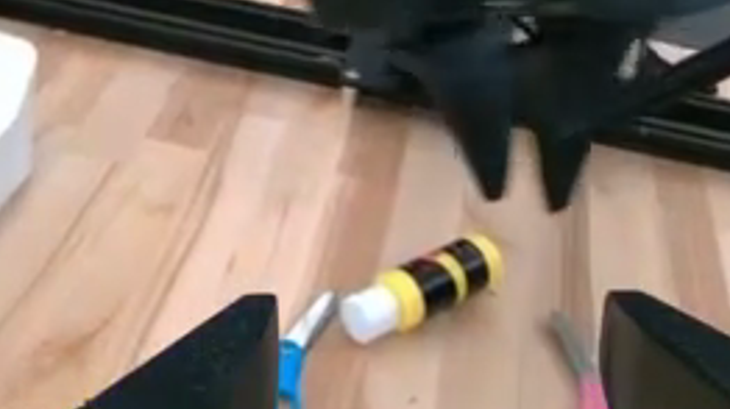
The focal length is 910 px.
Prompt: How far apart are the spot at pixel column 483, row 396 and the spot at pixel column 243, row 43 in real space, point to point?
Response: 34.5 cm

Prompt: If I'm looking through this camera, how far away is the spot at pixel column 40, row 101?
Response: 62.7 cm

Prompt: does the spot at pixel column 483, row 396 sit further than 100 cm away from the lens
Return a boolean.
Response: false

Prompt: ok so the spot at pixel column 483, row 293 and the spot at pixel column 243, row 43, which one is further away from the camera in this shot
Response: the spot at pixel column 243, row 43

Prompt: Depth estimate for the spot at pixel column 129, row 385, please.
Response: 7.9 cm

